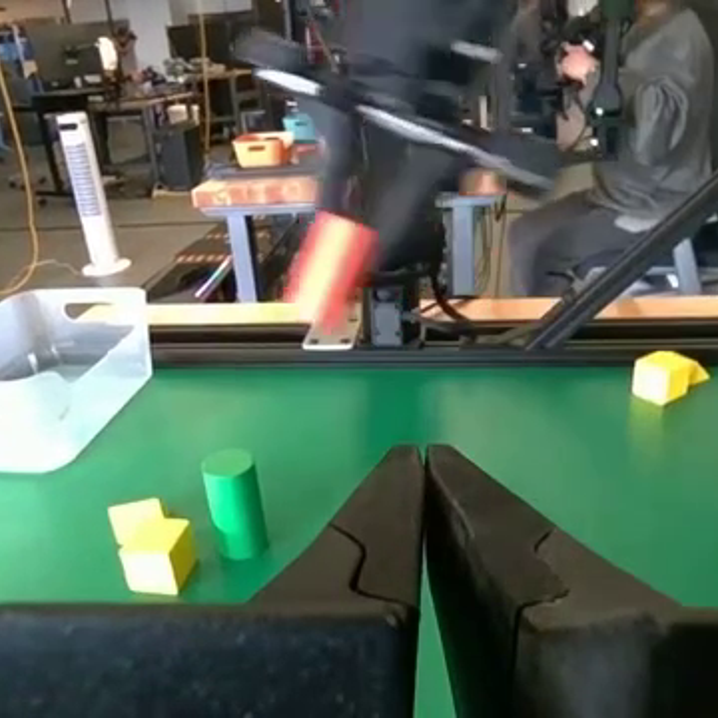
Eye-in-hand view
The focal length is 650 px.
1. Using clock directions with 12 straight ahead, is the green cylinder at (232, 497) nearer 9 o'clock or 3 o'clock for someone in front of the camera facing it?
3 o'clock
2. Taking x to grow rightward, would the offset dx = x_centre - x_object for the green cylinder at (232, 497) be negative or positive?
positive
